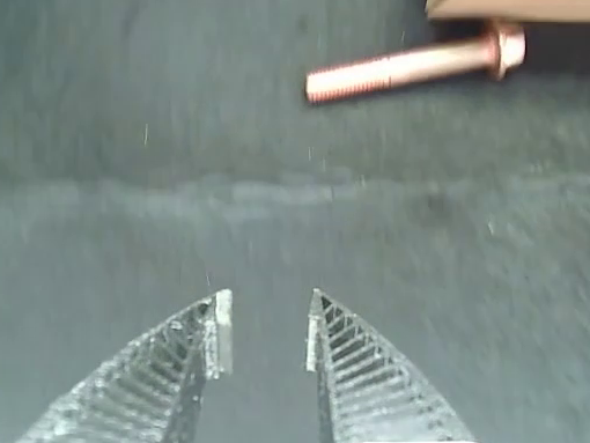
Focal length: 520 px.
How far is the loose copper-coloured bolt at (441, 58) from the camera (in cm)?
17.3
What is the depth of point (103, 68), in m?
0.195
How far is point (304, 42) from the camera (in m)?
0.190
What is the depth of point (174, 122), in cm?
19.7
